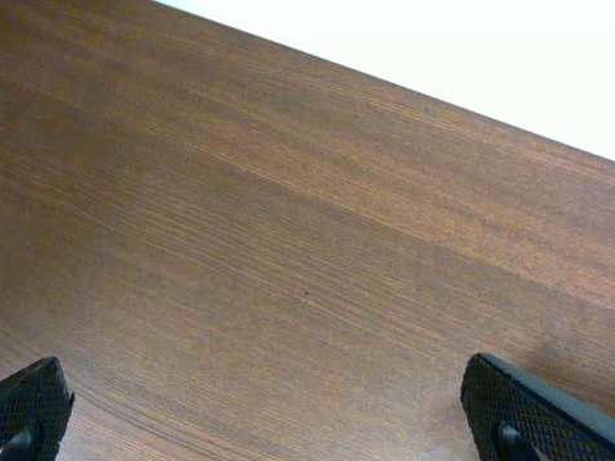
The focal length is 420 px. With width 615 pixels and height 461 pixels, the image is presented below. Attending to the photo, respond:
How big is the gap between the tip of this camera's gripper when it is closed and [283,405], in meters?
0.319

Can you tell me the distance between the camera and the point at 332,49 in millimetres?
434

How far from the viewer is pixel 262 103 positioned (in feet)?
1.444

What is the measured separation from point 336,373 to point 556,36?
331mm

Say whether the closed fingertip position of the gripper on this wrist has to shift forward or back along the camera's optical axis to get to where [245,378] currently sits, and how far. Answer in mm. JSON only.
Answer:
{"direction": "forward", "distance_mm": 294}

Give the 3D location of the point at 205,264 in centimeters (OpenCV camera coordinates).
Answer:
(-10.1, 3.4, 40.5)

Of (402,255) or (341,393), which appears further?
(402,255)

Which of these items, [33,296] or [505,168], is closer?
[33,296]

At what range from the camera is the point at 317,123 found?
440mm

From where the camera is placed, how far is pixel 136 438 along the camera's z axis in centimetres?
37.2

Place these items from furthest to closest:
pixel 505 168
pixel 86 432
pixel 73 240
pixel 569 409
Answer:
pixel 505 168, pixel 73 240, pixel 86 432, pixel 569 409

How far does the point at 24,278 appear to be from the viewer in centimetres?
39.1

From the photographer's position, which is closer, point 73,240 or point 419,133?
point 73,240

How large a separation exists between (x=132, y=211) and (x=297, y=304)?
0.191m

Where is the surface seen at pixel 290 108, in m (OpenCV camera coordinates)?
(-0.019, -0.130, 0.441)

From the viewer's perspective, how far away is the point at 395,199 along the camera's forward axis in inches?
16.93

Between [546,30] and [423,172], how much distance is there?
15.6 centimetres

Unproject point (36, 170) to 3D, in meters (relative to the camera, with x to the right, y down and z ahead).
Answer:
(-0.284, -0.063, 0.411)

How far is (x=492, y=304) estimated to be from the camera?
1.366ft

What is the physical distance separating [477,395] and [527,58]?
0.351m

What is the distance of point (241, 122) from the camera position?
435mm

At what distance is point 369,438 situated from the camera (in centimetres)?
38.6

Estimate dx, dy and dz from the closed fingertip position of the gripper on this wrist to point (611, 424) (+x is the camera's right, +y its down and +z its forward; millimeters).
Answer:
(55, -5, -28)

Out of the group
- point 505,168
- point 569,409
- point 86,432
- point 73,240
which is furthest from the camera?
point 505,168

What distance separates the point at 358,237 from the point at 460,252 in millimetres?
102

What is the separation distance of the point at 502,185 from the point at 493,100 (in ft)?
0.277

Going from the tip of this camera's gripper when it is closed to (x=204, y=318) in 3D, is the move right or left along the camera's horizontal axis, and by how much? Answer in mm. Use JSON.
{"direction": "left", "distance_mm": 91}
